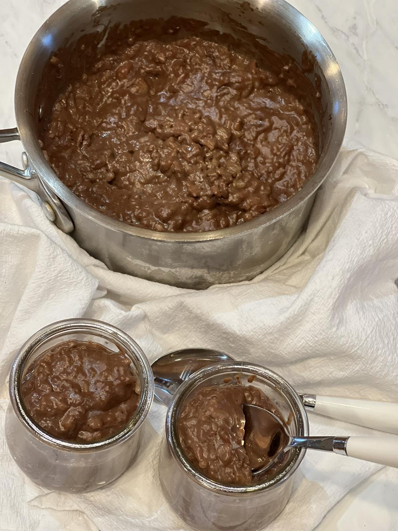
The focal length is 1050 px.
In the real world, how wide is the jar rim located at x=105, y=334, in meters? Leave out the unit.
0.067
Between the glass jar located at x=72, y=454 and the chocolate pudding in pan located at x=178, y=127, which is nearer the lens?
glass jar
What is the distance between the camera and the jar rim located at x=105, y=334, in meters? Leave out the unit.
0.502
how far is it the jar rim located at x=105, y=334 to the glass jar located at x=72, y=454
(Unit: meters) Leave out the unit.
0.060
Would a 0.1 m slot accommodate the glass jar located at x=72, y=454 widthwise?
yes
